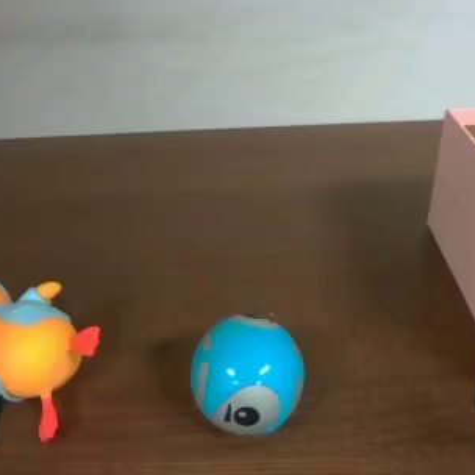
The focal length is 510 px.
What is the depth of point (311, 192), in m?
0.48
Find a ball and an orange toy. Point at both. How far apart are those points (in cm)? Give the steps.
Ball: at (246, 358), depth ≈ 24.4 cm
Orange toy: at (24, 333), depth ≈ 27.3 cm
Offset in the image plane ≈ 12.0 cm
Depth offset = 27.3 - 24.4 = 2.9 cm
Distance = sqrt(offset in the image plane^2 + depth offset^2) = sqrt(12.0^2 + 2.9^2) = 12.3 cm
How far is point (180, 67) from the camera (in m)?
0.58
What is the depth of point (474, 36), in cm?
56.8
